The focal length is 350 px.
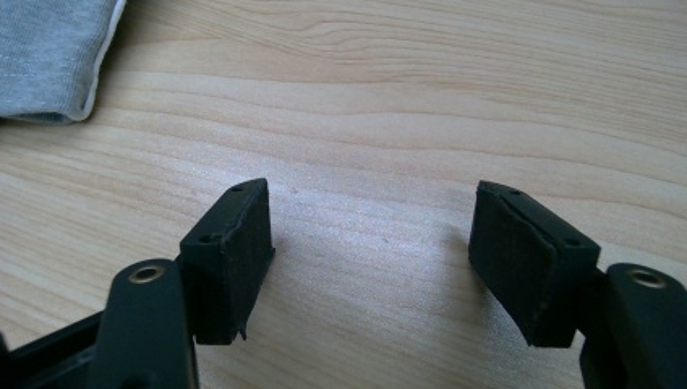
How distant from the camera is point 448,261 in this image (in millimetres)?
104

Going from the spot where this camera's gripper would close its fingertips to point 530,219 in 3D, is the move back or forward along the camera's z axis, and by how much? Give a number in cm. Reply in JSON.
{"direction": "back", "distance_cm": 4.1}

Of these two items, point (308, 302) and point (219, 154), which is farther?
point (219, 154)

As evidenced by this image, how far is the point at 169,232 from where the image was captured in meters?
0.11

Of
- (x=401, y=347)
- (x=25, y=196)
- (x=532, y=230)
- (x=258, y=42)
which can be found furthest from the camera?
(x=258, y=42)

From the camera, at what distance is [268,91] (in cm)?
13.8

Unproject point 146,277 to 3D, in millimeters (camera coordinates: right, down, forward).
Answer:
(-35, 15, 63)

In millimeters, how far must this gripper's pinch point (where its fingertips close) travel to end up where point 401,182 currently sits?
16

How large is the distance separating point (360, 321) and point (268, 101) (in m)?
0.09

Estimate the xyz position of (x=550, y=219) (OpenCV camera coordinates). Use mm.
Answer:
(43, 5, 72)

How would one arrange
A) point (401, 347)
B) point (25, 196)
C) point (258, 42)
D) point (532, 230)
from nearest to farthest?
point (532, 230) < point (401, 347) < point (25, 196) < point (258, 42)

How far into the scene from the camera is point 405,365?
0.09 metres

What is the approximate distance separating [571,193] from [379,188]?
0.209 ft

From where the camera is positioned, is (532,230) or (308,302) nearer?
(532,230)

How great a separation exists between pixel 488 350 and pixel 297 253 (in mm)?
59

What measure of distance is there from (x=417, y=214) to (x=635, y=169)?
8.0 centimetres

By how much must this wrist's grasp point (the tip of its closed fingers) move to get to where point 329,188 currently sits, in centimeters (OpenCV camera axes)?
(-1.3, -0.8, 0.4)

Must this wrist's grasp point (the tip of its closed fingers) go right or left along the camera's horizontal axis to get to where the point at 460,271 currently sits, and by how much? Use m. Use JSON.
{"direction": "right", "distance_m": 0.026}

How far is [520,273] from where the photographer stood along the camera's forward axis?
7.2 centimetres

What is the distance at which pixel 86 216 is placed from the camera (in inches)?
4.36

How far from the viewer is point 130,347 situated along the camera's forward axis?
1.90 inches

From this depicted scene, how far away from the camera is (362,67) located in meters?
0.14

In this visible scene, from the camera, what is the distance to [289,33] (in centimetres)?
15.5

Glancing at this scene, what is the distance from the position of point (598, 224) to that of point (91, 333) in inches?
5.34

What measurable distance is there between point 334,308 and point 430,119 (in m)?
0.08

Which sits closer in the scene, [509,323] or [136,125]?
[509,323]

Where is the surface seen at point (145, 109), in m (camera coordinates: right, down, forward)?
(-0.075, -0.032, 0.133)
